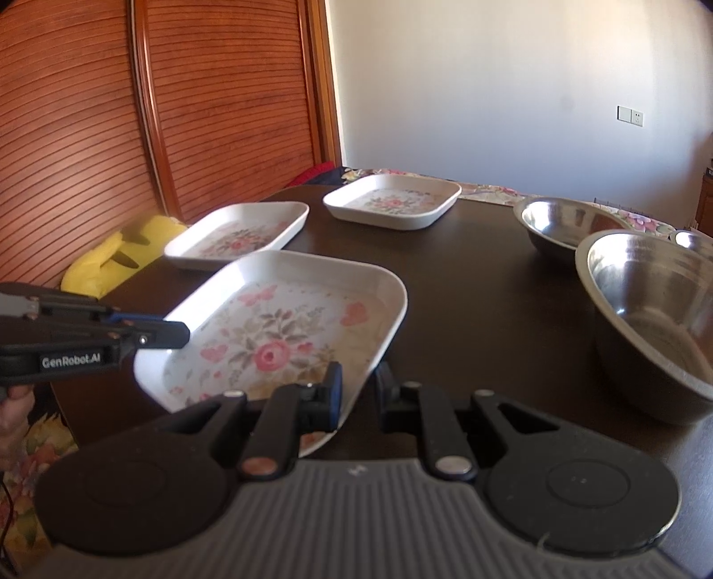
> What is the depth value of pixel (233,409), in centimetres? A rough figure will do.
8 cm from the camera.
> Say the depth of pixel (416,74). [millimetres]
Depth: 1756 mm.
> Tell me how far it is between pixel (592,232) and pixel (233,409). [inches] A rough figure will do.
13 in
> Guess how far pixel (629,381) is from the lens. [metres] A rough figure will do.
I'd say 0.13 m.
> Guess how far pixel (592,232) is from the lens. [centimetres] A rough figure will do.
Roughly 27 cm from the viewpoint.
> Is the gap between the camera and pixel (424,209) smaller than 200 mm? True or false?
false
